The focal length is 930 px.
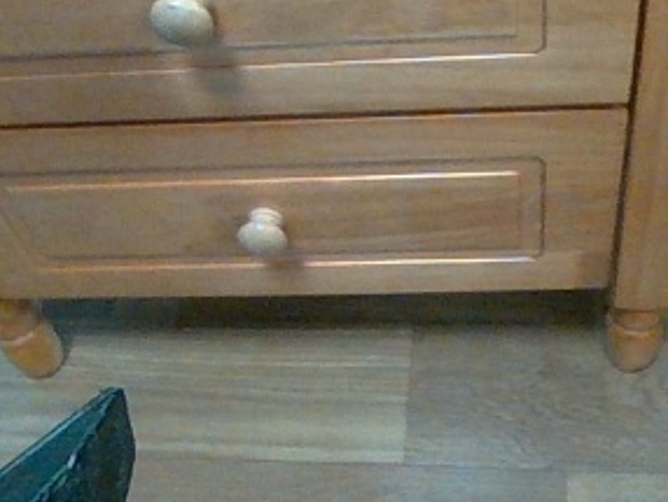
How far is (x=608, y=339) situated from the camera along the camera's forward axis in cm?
59.5

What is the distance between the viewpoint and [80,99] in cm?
44.2

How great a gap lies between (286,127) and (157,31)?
84 mm

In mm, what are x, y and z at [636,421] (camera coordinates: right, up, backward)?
(195, -110, -588)

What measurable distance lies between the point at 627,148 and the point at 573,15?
0.091 metres

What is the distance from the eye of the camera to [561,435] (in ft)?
1.941

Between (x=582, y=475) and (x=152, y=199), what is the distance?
0.308m

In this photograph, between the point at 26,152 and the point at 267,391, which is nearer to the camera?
the point at 26,152

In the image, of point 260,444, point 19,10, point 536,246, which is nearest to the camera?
point 19,10

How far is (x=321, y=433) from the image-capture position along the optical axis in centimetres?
62.4

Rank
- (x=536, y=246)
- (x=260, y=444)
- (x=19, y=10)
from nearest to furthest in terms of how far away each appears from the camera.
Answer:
1. (x=19, y=10)
2. (x=536, y=246)
3. (x=260, y=444)

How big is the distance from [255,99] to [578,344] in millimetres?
316

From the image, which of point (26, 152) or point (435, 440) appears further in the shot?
point (435, 440)

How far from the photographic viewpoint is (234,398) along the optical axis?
2.138ft

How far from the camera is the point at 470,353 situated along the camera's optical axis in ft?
2.101

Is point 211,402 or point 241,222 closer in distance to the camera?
point 241,222

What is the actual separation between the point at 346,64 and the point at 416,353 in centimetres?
29.0

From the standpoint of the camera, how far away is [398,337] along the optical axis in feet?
2.160

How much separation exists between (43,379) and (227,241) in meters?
0.241

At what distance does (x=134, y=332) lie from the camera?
699 millimetres

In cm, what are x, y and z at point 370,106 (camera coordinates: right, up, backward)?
(1.7, 6.7, -42.6)

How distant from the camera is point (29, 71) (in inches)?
17.03

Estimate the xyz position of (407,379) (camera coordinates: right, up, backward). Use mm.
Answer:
(51, -87, -637)
